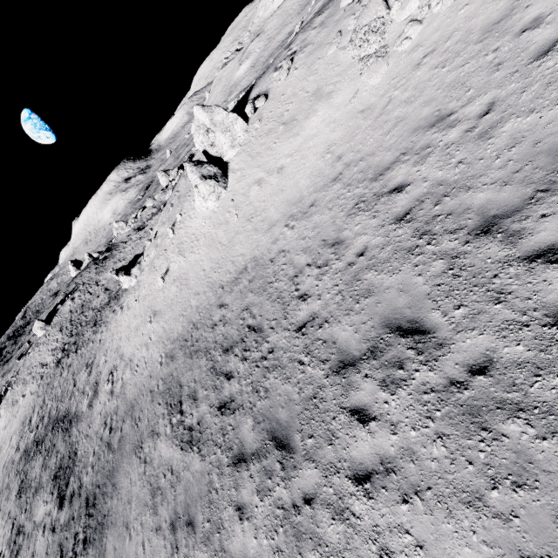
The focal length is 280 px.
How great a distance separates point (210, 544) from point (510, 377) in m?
8.00

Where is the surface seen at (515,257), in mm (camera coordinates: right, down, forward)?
(3924, -354, 4625)

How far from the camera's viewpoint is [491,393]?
4.08m

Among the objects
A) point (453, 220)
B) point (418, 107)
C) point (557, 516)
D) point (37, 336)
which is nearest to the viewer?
point (557, 516)

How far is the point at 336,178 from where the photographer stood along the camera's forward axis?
10.5 metres

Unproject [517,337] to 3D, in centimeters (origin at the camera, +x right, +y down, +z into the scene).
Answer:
(353, 87, 413)

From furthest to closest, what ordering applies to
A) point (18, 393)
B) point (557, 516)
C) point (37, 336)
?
point (37, 336) > point (18, 393) > point (557, 516)

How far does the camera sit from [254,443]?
762 cm

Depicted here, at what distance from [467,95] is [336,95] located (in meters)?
6.81

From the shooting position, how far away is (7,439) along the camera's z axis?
34.4 meters

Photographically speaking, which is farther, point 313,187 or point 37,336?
point 37,336

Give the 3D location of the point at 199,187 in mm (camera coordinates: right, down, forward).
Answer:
(-4910, -5608, 17172)

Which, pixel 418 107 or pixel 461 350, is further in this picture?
pixel 418 107

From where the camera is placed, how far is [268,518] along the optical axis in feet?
20.3

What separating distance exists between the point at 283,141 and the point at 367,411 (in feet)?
44.4

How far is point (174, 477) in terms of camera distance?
9688mm

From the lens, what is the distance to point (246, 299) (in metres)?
11.9

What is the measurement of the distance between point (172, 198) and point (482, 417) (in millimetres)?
25014

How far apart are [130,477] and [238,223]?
1288 centimetres

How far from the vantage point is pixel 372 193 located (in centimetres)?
846

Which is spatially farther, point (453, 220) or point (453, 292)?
point (453, 220)

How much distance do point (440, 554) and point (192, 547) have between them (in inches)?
271

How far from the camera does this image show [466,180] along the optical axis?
610 centimetres
